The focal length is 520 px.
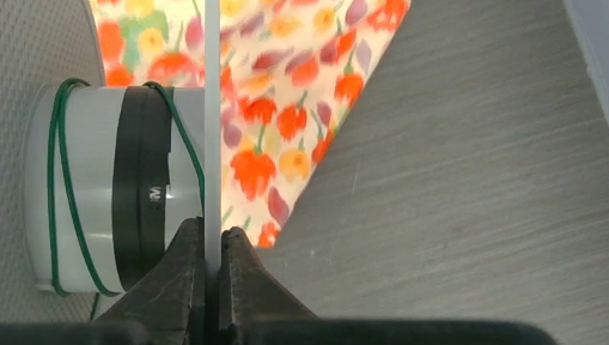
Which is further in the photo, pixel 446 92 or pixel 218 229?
pixel 446 92

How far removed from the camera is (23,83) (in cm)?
15.1

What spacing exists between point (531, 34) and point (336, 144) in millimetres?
214

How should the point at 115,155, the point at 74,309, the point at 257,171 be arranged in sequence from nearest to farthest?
the point at 115,155 → the point at 74,309 → the point at 257,171

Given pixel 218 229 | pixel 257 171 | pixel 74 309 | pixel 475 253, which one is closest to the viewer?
pixel 218 229

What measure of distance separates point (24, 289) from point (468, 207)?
1.387ft

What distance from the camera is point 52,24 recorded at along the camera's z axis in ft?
0.567

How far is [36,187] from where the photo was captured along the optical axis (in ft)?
0.497

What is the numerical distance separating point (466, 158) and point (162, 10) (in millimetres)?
318

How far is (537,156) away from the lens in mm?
513

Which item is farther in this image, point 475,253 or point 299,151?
point 475,253

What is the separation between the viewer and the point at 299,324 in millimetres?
36

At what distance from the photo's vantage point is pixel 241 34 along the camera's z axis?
0.462 m

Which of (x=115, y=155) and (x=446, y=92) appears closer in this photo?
(x=115, y=155)

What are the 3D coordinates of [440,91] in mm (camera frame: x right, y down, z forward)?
(126, -76, 512)

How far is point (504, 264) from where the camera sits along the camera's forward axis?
19.60 inches

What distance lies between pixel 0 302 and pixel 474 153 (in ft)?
1.468

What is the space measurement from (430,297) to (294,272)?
0.123 meters

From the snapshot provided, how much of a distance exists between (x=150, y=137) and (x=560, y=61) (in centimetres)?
47.3

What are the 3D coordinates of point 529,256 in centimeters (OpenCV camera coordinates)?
(20.0, 7.6, 50.1)

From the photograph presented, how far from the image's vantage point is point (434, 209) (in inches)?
19.61

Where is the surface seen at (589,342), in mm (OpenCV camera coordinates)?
(248, 150, 496)

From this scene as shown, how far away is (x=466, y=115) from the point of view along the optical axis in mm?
512
